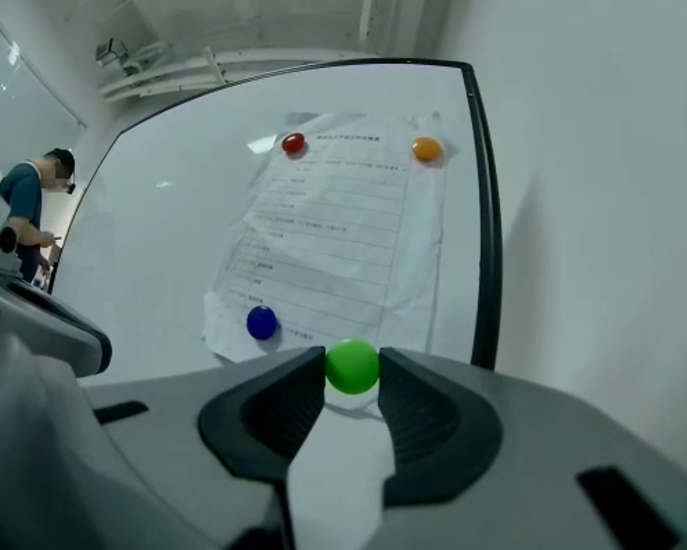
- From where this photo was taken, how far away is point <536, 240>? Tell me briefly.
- 273mm from the camera.
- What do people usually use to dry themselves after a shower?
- A towel.
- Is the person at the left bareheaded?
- No, they aren't.
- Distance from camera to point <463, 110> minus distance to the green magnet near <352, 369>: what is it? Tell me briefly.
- The gap is 74mm.
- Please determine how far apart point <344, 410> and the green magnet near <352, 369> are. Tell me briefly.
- It's about 70mm.
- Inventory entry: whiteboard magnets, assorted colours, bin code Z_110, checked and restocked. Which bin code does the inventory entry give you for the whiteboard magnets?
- The bin code for the whiteboard magnets is Z_110.
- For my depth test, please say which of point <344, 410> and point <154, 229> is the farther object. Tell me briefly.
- It would be point <154, 229>.
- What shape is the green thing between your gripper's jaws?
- The green thing looks round.
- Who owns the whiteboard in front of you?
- I can't tell from the photo who owns the whiteboard.
